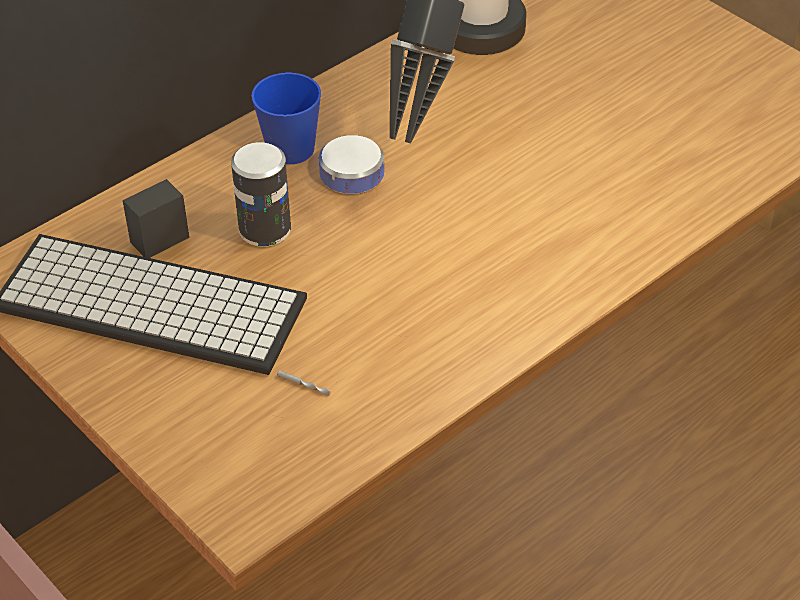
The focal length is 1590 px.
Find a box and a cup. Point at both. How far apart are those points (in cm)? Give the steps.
Box: at (156, 218), depth: about 194.7 cm
Cup: at (288, 113), depth: about 212.1 cm
Difference across the image: about 21.2 cm
Depth difference = 212.1 - 194.7 = 17.4 cm
Straight-line distance = sqrt(difference across the image^2 + depth difference^2) = sqrt(21.2^2 + 17.4^2) = 27.4 cm
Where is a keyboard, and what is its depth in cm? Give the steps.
Pixel: (152, 303)
Edge pixels: (13, 272), (288, 334)
Span in the image = sqrt((288 - 13)^2 + (334 - 272)^2) = 282 px
Real span: about 35.7 cm
Depth = focal length * real span / span in the image = 1590 * 35.7 / 282 = 201.3 cm
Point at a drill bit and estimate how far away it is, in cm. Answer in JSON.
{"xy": [301, 381], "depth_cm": 182.6}
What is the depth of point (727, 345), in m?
3.116
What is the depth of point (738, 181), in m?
2.067
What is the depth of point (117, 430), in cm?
178.8
